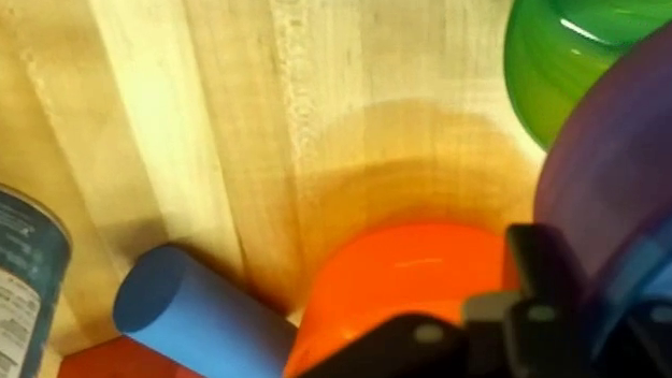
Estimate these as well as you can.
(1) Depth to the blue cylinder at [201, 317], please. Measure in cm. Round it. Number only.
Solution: 31
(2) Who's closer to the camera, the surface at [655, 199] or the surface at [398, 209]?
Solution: surface at [655, 199]
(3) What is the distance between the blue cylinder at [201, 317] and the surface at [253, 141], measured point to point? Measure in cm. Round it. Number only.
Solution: 8
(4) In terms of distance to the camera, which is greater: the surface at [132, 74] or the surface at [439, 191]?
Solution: surface at [439, 191]
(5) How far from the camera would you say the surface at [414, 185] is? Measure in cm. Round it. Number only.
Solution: 30
